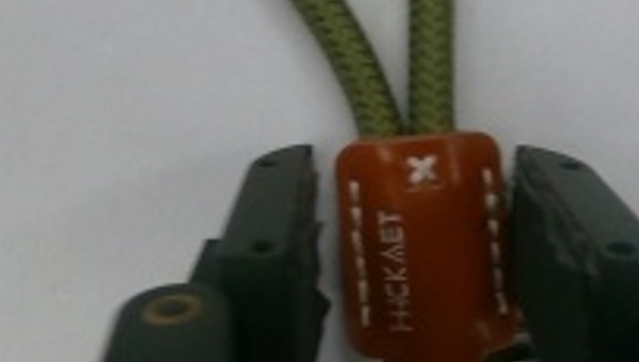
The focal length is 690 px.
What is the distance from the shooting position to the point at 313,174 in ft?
0.34

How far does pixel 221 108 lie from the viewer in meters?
0.11

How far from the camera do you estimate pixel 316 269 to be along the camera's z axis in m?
0.09

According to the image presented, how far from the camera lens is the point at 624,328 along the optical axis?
69mm

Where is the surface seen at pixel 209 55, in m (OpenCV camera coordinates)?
(-0.017, -0.020, 0.109)

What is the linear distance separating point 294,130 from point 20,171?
0.144 feet

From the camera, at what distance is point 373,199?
0.312ft

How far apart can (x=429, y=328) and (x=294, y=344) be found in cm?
2.8

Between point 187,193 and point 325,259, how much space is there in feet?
0.08

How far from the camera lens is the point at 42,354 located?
4.45 inches

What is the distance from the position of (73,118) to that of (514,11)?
0.234 ft

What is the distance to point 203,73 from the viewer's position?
0.11 m

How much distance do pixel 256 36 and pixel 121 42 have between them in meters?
0.02

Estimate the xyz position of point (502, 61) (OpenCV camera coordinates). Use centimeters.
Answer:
(2.9, -1.9, 10.7)

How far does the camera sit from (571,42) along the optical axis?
10.6cm

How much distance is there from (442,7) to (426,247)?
3.6cm

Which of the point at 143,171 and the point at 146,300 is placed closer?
the point at 146,300

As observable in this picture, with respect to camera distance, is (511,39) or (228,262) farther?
(511,39)

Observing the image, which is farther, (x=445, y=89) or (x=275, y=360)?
(x=445, y=89)

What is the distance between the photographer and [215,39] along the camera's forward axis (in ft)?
0.36

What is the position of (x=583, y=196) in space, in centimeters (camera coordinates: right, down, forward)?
(3.2, 0.2, 8.0)
